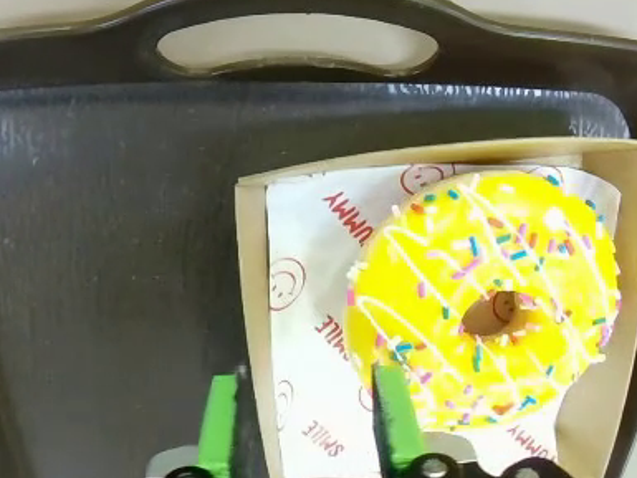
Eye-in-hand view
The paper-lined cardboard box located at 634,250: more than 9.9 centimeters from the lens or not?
yes
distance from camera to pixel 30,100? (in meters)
0.182 meters
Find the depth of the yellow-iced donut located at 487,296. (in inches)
7.0 inches
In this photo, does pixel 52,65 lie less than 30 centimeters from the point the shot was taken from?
yes
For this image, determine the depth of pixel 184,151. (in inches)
7.6 inches
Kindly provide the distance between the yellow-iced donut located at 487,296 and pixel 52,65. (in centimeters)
15.3 centimeters
